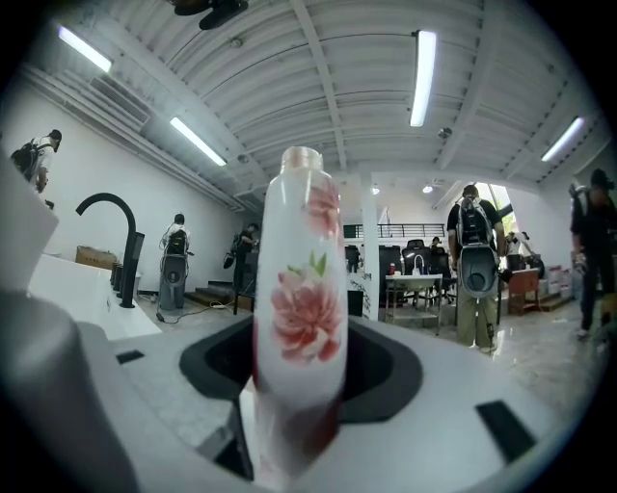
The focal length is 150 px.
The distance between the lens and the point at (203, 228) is 319.4 cm.
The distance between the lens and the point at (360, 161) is 250.4 cm.
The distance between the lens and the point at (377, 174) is 247.4 cm.
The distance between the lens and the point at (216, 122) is 165.6 cm.
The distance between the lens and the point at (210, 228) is 339.1 cm.
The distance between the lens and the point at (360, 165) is 249.8 cm.
